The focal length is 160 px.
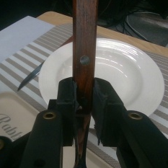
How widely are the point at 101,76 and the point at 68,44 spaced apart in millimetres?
101

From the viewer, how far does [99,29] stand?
0.47m

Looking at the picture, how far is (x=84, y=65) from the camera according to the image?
8.5 cm

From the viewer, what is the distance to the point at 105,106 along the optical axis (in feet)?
0.24

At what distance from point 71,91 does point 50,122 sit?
21mm

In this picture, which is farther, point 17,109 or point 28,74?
point 28,74

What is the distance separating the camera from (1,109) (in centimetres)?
26.8

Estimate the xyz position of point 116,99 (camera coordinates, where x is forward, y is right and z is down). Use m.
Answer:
(0.079, 0.016, 0.007)

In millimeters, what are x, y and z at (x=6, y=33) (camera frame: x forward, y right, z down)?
(437, -226, -148)

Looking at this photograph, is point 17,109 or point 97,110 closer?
point 97,110

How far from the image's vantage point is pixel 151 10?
181.3 cm

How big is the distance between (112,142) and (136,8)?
82.67 inches

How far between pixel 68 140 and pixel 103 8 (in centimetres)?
155.0

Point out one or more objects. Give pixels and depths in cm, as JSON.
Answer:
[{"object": "fork", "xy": [84, 51], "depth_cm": 8.4}]

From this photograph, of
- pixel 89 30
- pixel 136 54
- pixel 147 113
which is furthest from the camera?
pixel 136 54

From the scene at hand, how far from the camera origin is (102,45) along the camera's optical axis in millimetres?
340

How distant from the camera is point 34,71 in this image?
331 millimetres

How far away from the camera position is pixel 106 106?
0.245 ft
